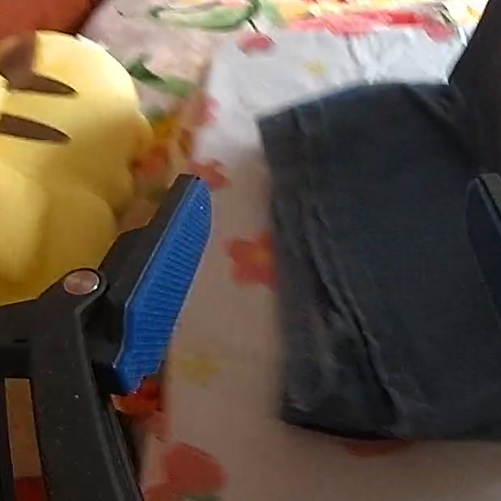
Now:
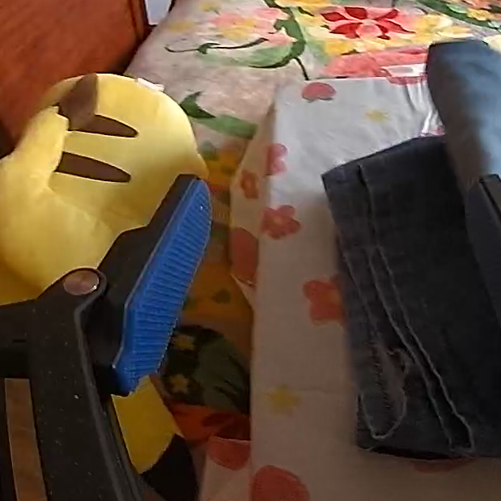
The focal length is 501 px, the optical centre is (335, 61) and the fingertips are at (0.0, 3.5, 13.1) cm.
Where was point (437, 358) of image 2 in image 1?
[375, 322]
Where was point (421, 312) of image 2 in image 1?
[360, 271]
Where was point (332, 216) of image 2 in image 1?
[266, 173]
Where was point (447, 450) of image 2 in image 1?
[380, 428]
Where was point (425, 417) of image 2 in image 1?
[355, 389]
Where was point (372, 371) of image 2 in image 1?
[300, 337]
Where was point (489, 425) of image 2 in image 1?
[428, 400]
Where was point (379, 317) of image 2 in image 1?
[311, 277]
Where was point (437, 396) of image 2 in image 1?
[370, 366]
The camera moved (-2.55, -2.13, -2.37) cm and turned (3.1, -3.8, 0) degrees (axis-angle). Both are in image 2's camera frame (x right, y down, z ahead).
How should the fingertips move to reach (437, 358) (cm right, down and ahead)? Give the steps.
Same point in image 1: (375, 322)
Lens distortion: too large to triangulate
Depth ~ 22.9 cm
Right of the camera ~ 5.4 cm
Down from the camera ~ 15.8 cm
From the fingertips = (right, down, depth) - fingertips = (5.4, 15.8, 22.9) - (0.0, 3.5, 13.1) = (5.4, 12.3, 9.8) cm
Between the fingers? no
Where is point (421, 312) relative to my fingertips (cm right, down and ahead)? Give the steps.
Same point in image 1: (360, 271)
Lens distortion: too large to triangulate
Depth ~ 25.9 cm
Right of the camera ~ 4.9 cm
Down from the camera ~ 14.4 cm
From the fingertips = (right, down, depth) - fingertips = (4.9, 14.4, 25.9) - (0.0, 3.5, 13.1) = (4.9, 10.9, 12.8) cm
Between the fingers? no
